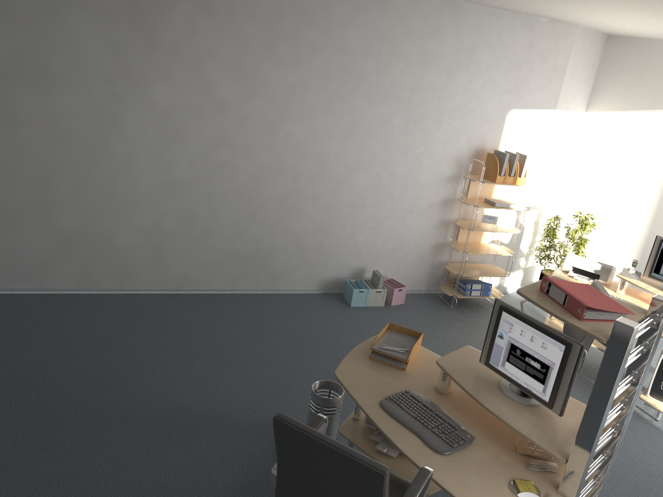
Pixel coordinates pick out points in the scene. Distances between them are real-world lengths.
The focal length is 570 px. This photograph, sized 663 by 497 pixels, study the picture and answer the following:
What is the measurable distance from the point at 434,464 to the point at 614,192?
16.9 feet

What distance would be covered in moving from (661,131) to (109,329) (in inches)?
231

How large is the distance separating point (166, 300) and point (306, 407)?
77.0 inches

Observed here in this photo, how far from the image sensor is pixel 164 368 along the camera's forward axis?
14.0 feet

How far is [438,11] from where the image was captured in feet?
17.5

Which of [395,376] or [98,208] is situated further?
[98,208]

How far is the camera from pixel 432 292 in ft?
21.1

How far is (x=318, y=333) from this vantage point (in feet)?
16.8

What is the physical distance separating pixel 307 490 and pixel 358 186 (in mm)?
3787

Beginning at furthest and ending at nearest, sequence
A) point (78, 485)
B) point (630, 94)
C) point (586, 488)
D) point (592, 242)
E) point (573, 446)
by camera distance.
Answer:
point (592, 242), point (630, 94), point (78, 485), point (586, 488), point (573, 446)

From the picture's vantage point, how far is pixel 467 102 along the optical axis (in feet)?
18.9

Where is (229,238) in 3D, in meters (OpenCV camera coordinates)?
(-0.98, -0.10, 5.49)

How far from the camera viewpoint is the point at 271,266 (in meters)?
5.73

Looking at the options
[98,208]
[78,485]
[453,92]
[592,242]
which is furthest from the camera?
[592,242]

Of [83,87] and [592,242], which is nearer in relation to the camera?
[83,87]

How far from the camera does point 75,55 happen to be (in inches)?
179

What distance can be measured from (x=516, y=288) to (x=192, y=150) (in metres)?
4.13

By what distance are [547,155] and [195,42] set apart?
3.91m

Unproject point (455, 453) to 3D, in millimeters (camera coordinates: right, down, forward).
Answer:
(570, 945, 2640)

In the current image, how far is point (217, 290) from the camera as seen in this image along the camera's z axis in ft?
18.5

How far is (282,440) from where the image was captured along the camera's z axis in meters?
2.23

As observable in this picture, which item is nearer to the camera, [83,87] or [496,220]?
[83,87]

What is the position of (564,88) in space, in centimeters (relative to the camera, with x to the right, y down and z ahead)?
(248, -170, 610)
